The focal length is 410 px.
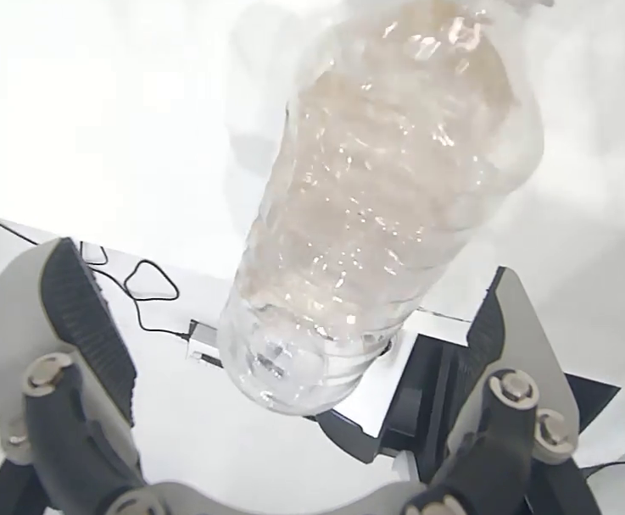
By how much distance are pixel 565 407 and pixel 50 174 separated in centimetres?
22.1

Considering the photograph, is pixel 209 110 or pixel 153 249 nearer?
pixel 209 110

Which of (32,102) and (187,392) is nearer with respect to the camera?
(32,102)

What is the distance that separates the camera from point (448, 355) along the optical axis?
0.700 meters

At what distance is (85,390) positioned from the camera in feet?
0.271

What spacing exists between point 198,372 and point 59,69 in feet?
4.778

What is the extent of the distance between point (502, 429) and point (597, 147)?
0.350 ft

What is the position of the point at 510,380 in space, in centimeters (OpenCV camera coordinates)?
(4.3, 2.7, 9.0)

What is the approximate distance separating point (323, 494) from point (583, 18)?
226.5cm

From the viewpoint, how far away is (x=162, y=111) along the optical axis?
156 millimetres

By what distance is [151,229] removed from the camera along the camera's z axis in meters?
0.200

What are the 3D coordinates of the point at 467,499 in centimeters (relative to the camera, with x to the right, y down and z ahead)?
(2.5, 3.9, 6.5)

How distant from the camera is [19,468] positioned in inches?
2.91

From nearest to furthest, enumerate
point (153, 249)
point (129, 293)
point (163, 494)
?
point (163, 494) → point (153, 249) → point (129, 293)

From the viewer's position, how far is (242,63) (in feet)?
0.454

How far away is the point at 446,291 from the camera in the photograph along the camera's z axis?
18.8 centimetres

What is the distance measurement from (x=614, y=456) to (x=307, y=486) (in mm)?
1577

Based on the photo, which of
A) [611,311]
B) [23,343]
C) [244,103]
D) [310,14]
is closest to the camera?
[23,343]

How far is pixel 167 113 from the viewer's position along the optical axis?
156mm

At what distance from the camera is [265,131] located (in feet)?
0.506

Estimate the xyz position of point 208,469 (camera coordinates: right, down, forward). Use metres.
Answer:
(-0.530, 1.082, 2.029)

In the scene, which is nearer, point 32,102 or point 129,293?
point 32,102

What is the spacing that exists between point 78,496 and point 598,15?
16.5 cm
